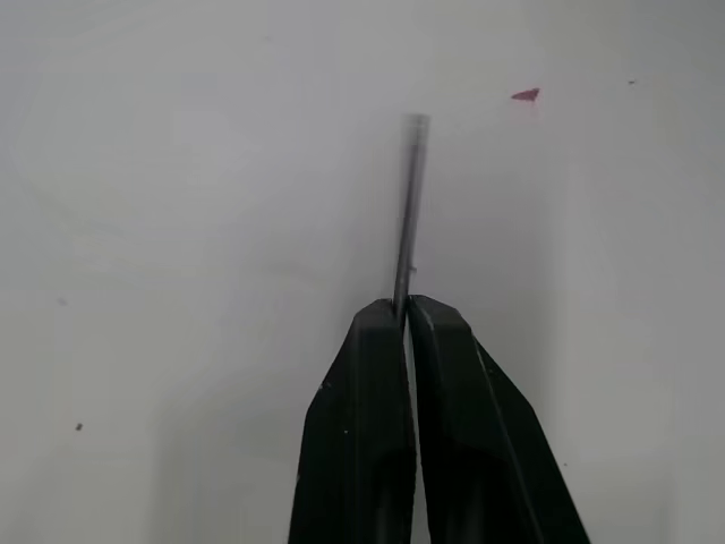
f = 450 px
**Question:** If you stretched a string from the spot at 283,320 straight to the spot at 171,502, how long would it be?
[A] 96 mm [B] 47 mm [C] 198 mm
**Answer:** B

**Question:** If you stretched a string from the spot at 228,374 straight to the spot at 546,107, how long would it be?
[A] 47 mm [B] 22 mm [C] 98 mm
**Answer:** C

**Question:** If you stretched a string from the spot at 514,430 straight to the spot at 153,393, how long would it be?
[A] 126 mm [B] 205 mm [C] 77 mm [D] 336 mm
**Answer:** C

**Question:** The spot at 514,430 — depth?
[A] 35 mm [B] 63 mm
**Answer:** B

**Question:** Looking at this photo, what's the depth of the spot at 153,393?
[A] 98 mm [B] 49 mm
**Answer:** A

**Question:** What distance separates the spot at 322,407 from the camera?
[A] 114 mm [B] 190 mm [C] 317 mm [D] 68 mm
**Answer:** D

